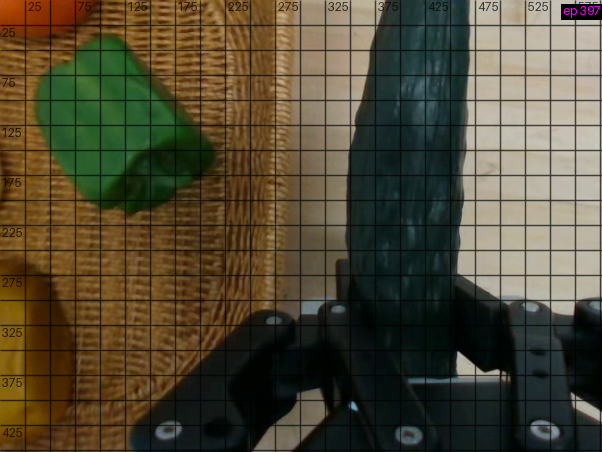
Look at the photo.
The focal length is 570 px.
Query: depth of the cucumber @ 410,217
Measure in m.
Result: 0.151 metres.
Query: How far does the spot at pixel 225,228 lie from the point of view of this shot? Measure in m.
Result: 0.322 metres.
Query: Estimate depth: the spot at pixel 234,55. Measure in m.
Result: 0.334 metres.
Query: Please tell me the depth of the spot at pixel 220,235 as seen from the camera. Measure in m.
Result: 0.323 metres.
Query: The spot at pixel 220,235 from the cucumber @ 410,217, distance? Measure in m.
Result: 0.188 metres.
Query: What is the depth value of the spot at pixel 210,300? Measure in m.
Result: 0.319 metres.
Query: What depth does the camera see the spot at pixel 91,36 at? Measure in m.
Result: 0.353 metres.
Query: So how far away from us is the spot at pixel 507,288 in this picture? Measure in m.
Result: 0.303 metres.
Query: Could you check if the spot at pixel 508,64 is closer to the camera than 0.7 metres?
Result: Yes.
